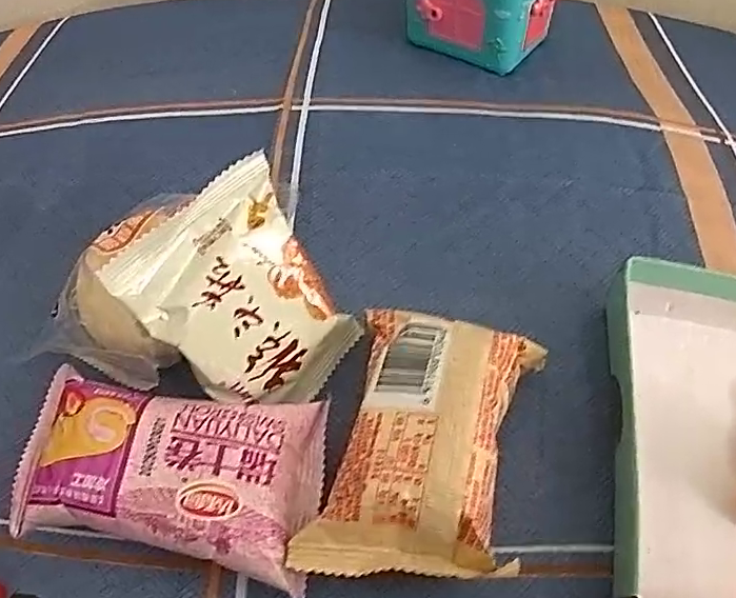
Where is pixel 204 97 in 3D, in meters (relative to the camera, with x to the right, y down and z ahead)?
(-0.087, -0.114, 0.340)

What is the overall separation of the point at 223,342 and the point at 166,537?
64 mm

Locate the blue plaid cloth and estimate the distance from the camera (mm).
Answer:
(429, 202), 288 mm

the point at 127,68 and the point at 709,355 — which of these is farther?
the point at 127,68

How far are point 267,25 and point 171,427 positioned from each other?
296 mm

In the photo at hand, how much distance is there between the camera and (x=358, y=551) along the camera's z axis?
0.573 ft

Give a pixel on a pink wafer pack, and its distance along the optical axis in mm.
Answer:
[171, 481], 179 mm

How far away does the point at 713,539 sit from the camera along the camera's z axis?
0.197m

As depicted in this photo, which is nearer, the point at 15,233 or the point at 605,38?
the point at 15,233

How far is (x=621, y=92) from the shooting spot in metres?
0.349

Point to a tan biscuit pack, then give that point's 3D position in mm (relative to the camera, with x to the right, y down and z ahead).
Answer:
(422, 454), at (16, 43, 177)

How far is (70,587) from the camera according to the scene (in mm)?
187

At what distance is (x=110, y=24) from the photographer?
0.412 meters

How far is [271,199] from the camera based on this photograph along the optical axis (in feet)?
0.706

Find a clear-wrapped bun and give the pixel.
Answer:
(113, 300)

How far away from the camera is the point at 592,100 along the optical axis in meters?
0.341

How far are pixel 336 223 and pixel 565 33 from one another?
0.239 metres

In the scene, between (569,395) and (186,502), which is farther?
(569,395)

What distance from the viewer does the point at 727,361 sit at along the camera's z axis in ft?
0.792

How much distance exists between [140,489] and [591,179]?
243mm

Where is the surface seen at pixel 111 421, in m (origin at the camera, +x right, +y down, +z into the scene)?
(-0.080, 0.037, 0.189)
